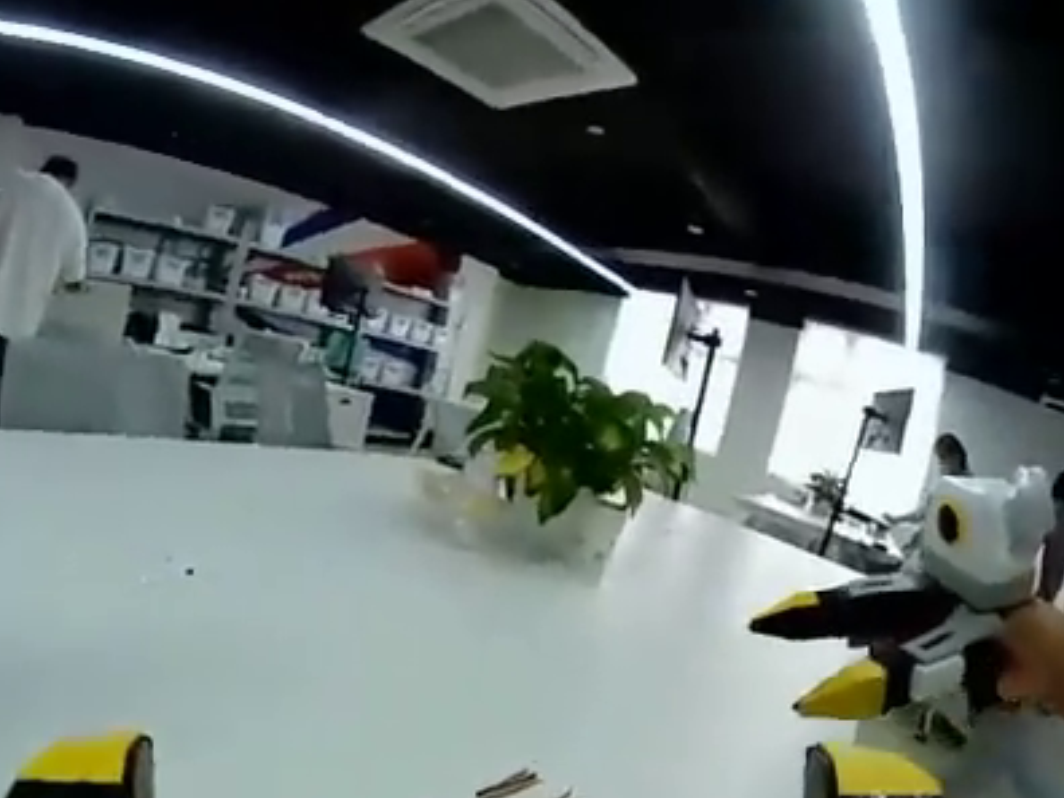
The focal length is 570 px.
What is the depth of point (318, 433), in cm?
267.7
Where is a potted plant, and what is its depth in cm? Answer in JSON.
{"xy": [581, 447], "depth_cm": 87.8}
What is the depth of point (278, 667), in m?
0.417
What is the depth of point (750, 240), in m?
4.114
